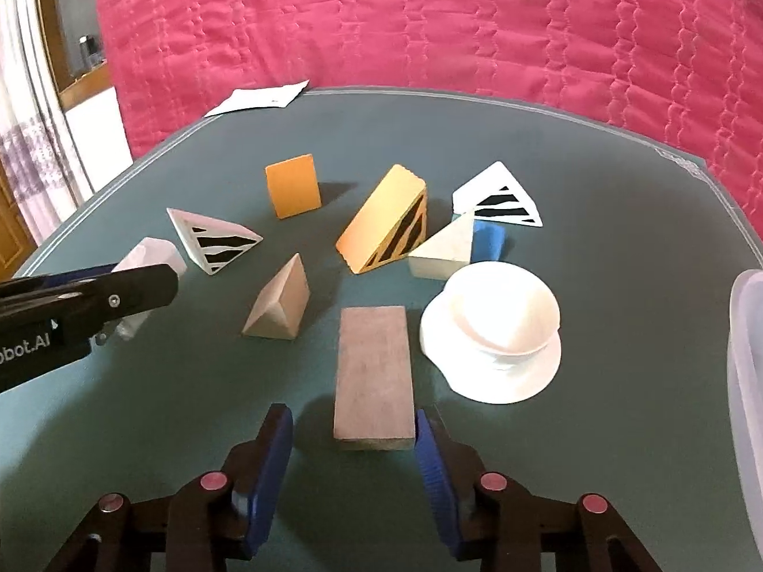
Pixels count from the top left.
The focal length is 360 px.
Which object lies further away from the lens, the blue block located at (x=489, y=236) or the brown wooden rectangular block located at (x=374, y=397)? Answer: The blue block
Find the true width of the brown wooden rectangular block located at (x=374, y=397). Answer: 2.7 cm
